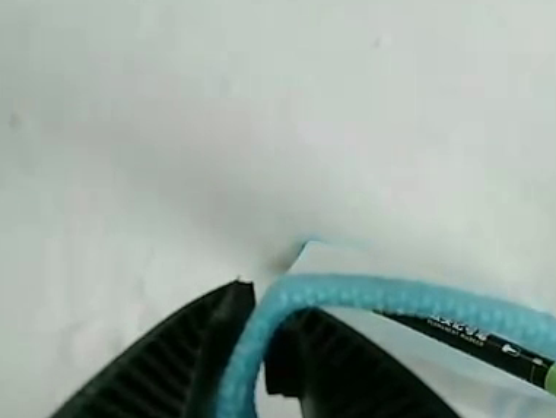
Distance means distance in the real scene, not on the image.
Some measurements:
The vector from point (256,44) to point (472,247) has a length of 0.126 m.
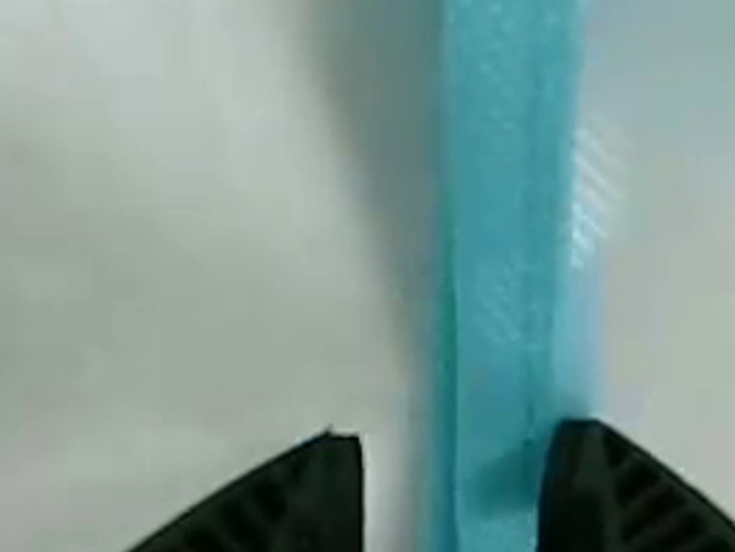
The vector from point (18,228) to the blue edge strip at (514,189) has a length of 0.061 m.
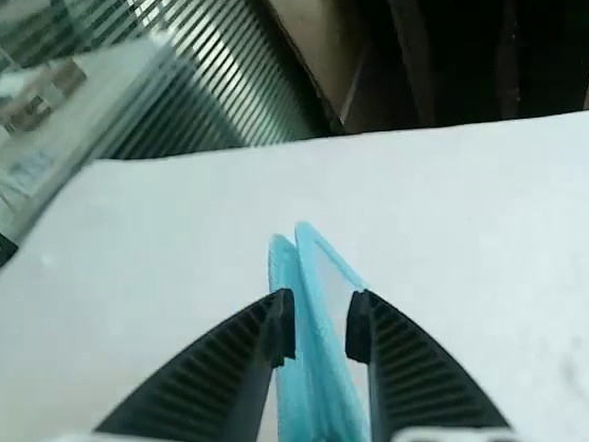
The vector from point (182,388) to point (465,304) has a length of 0.309 m.
